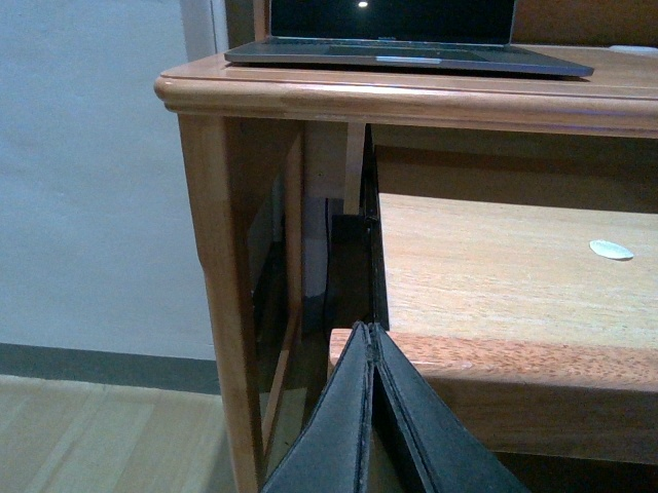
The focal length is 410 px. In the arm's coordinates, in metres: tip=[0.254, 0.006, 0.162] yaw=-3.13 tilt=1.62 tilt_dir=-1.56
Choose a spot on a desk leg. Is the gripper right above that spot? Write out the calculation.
Desk leg: pixel (222, 307)
Where the gripper would land: (350, 484)
Gap right in the image: about -0.109 m
Gap up in the image: about 0.262 m
Image right, in the arm's axes = (cos(yaw), sin(yaw)) = (cos(-3.13), sin(-3.13)) = (-1.000, -0.012)
Image up, in the arm's axes = (-sin(yaw), cos(yaw)) = (0.012, -1.000)
Move = gap right * image right + gap up * image up = -0.109 * (-1.000, -0.012) + 0.262 * (0.012, -1.000) = (0.112, -0.261) m
Goal = tip + move = (0.254, 0.006) + (0.112, -0.261) = (0.366, -0.255) m
Length of the move = sqrt(0.112^2 + (-0.261)^2) = 0.284 m
Lined up (within 0.02 m)? 0.284 >= 0.02, so no
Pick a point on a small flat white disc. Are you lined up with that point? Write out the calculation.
Small flat white disc: pixel (611, 249)
Where the gripper would land: (350, 484)
Gap right in the image: about 0.178 m
Gap up in the image: about 0.154 m
Image right, in the arm's axes = (cos(yaw), sin(yaw)) = (cos(-3.13), sin(-3.13)) = (-1.000, -0.012)
Image up, in the arm's axes = (-sin(yaw), cos(yaw)) = (0.012, -1.000)
Move = gap right * image right + gap up * image up = 0.178 * (-1.000, -0.012) + 0.154 * (0.012, -1.000) = (-0.176, -0.156) m
Goal = tip + move = (0.254, 0.006) + (-0.176, -0.156) = (0.078, -0.150) m
Length of the move = sqrt((-0.176)^2 + (-0.156)^2) = 0.235 m
Lined up (within 0.02 m)? 0.235 >= 0.02, so no
